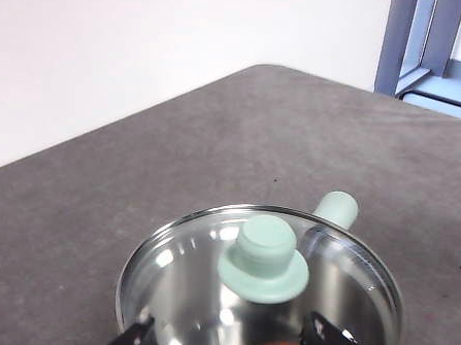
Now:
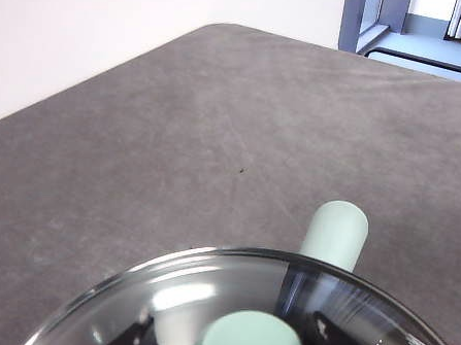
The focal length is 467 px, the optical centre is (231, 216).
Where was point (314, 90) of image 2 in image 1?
[341, 121]
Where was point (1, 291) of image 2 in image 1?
[94, 250]
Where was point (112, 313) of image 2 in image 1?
[192, 229]
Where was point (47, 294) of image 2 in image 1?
[126, 254]
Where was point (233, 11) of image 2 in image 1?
[278, 54]
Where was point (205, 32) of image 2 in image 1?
[253, 71]
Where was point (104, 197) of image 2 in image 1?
[168, 192]
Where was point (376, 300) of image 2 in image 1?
[344, 232]
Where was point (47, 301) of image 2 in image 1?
[126, 259]
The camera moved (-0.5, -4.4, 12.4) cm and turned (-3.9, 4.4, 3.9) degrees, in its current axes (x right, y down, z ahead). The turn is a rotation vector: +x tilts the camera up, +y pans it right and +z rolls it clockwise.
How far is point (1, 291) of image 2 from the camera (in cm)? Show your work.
Match in image 1: (94, 250)
Lens distortion: small
Corrected for the turn = (94, 250) rotated by (3.9, -4.4, -3.9) degrees = (56, 229)
Disparity in y = 229 − 291 = -62 px
Pixels from centre = 229 − 216 = 13 px
Depth = (focal length × move down − pixels from centre × move ahead) / disparity = (467 × (-4.4) − 13 × 12.4) / (-62) = (-2054.8 − 161.2) / (-62) = -2216 / (-62) = 35.7 cm
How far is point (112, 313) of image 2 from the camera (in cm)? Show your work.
Match in image 1: (192, 229)
Lens distortion: small
Corrected for the turn = (192, 229) rotated by (3.9, -4.4, -3.9) degrees = (155, 201)
Disparity in y = 201 − 313 = -112 px
Pixels from centre = 201 − 216 = -15 px
Depth = (focal length × move down − pixels from centre × move ahead) / disparity = (467 × (-4.4) − (-15) × 12.4) / (-112) = (-2054.8 − (-186)) / (-112) = -1868.8 / (-112) = 16.7 cm
